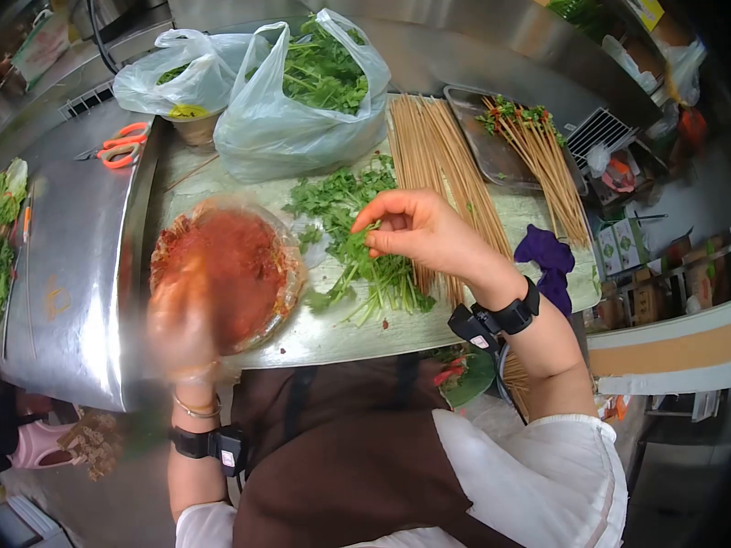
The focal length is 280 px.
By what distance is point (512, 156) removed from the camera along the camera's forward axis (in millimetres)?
577

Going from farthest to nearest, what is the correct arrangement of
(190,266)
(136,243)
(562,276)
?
(562,276)
(136,243)
(190,266)

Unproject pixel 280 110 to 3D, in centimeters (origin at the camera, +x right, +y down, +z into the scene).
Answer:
(-10.5, -21.4, 30.5)

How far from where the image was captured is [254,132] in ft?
1.053

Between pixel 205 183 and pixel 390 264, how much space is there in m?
0.350

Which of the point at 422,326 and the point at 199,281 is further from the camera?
the point at 422,326

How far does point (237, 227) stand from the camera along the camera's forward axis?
35.5 cm

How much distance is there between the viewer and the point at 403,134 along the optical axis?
0.496 m

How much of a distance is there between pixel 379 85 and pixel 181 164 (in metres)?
0.379

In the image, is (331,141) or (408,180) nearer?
(331,141)

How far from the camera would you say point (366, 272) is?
42.2cm

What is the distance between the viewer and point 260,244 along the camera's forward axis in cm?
36.8

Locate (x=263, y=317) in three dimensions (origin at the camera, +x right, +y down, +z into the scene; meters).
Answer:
(-0.130, 0.055, 0.337)

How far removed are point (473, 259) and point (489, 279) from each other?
0.080ft

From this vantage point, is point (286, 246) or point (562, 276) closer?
point (286, 246)

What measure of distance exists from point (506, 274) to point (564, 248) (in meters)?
0.400

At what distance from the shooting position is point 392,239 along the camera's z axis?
0.837ft

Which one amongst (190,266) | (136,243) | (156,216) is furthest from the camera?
(156,216)

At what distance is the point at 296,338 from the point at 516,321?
0.938 feet

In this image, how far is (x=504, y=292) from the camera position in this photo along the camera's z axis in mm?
242

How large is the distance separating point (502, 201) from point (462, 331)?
14.16 inches

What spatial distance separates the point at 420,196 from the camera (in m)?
0.239

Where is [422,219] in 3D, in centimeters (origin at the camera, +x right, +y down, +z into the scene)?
(5.0, -4.8, 24.0)
